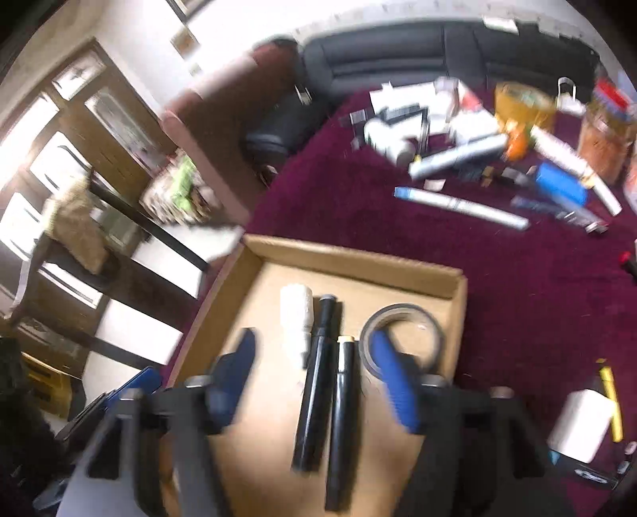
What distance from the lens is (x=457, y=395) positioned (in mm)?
66

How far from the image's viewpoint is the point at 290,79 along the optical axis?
1.15 metres

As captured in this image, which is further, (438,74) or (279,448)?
(438,74)

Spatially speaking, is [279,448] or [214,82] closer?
[279,448]

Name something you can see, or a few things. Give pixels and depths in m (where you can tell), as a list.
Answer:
- white block (581, 426)
- shallow cardboard box (350, 255): 0.186 m
- white bottle (297, 322): 0.189 m

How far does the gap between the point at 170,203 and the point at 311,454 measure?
1918 millimetres

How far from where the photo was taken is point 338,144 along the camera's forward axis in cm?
33.0

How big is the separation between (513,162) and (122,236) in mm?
3090

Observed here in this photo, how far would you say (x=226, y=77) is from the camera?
869 mm

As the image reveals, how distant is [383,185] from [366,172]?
1.36 inches

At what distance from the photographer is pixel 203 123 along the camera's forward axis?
0.89 meters

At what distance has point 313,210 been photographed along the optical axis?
0.909ft

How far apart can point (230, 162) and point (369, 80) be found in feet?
2.71

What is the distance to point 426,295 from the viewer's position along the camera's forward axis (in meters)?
0.18

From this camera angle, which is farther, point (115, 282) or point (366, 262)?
point (115, 282)

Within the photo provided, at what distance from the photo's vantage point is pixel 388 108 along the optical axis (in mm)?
331

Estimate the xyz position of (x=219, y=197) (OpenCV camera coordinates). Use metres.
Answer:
(-0.554, -0.405, 1.292)

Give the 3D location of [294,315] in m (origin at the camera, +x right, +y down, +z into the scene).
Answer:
(-0.017, 0.037, 0.191)
